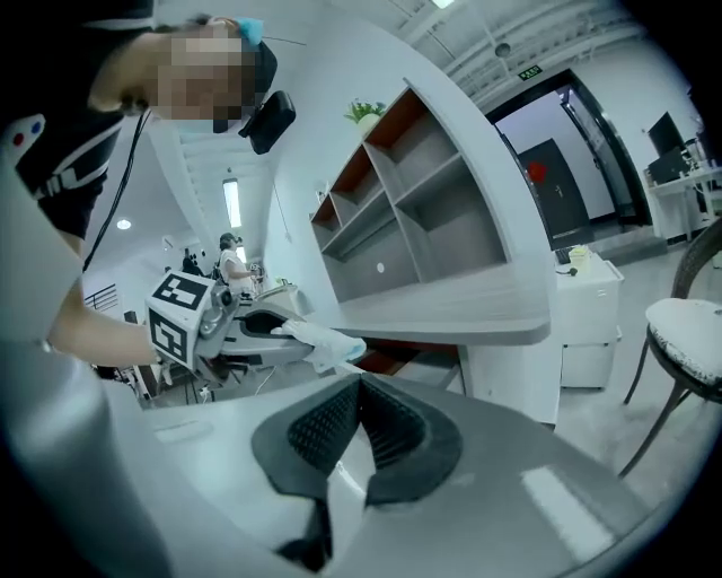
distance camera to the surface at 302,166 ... 45.9 in
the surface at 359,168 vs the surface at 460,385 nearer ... The surface at 460,385
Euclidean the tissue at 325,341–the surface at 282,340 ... 2.0 in
